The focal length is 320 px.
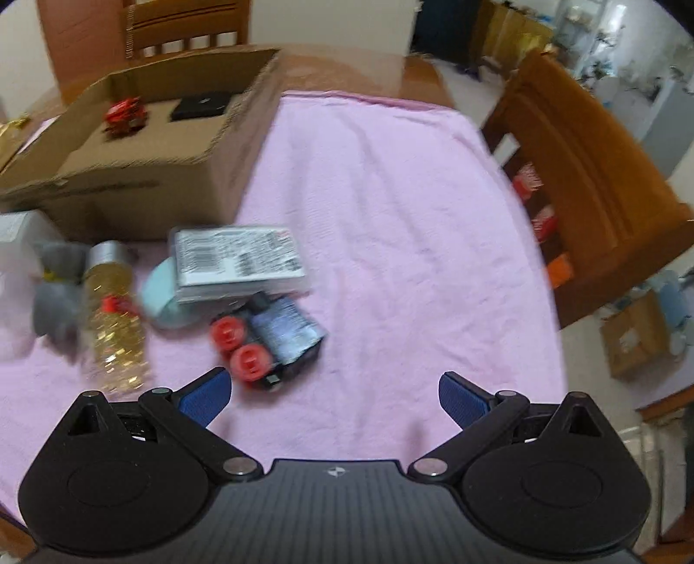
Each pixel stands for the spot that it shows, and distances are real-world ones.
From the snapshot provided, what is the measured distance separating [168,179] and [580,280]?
356 mm

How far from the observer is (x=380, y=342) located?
0.20 metres

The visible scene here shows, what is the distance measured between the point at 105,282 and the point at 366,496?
0.648 feet

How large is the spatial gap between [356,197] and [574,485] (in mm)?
247

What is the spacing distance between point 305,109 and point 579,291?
354mm

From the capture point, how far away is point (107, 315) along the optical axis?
0.16m

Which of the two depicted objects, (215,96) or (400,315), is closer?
(400,315)

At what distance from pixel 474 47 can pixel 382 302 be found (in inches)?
155.58

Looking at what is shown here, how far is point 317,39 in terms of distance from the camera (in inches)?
60.19

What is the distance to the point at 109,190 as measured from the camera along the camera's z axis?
167 mm

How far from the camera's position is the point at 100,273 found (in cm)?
16.6

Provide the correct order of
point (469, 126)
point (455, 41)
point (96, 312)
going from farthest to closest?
1. point (455, 41)
2. point (469, 126)
3. point (96, 312)

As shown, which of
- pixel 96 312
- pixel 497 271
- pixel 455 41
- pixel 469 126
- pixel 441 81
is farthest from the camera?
pixel 455 41

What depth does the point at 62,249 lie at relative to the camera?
150mm

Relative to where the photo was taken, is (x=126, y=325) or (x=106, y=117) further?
(x=106, y=117)

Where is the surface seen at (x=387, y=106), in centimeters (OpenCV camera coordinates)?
(6.1, -23.9, 34.9)

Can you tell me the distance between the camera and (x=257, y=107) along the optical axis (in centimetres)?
23.5

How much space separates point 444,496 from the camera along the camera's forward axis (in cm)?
4.7

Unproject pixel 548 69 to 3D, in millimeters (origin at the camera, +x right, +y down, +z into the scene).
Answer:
(304, -330, 302)

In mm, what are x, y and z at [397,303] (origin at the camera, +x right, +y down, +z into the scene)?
(39, 3, 210)

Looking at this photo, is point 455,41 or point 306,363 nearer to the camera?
point 306,363

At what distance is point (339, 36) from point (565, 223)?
195.0 cm

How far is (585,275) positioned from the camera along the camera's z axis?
247mm
